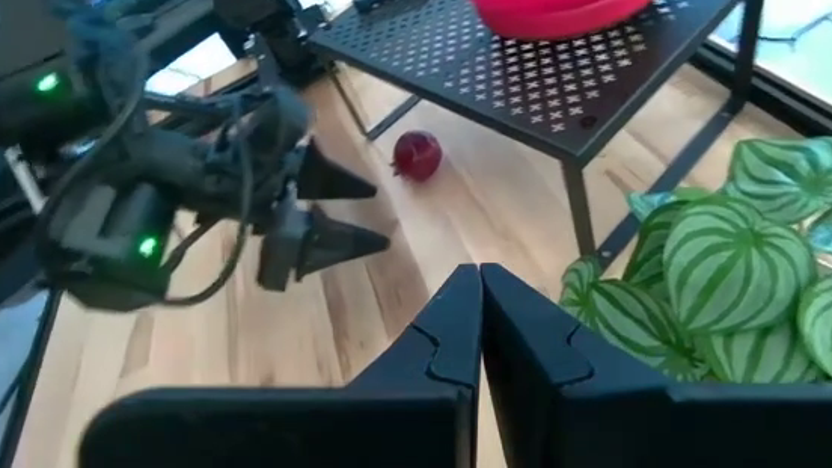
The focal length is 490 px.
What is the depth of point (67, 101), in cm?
29.1
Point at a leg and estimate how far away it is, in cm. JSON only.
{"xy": [572, 168], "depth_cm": 27.6}
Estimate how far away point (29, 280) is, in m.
1.39
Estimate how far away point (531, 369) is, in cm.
6.7
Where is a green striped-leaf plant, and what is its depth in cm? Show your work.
Location: (739, 258)
Endpoints: (725, 196), (751, 328)
Span in the image = √((751 - 725)² + (328 - 196)²) = 135 px
True span ≈ 5.5 cm
Depth = focal length × true span / span in the image = 490 × 5.5 / 135 = 20.0 cm
